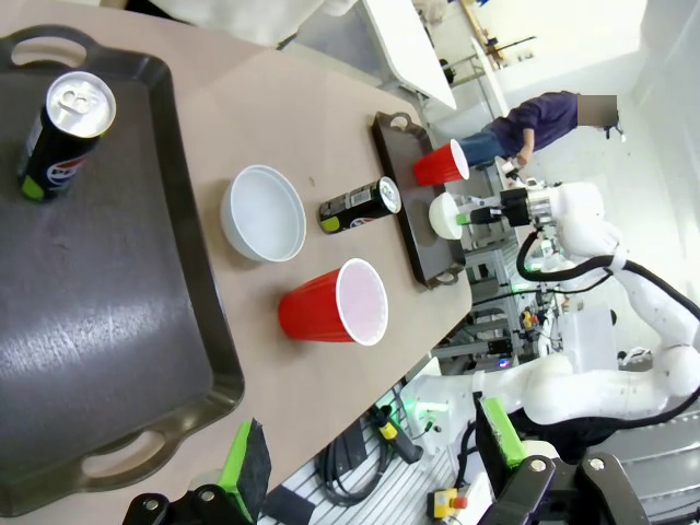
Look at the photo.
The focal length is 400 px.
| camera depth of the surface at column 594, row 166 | 3.46 meters |
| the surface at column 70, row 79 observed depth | 0.21 meters |
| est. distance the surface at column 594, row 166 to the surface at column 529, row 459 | 4.40 meters |
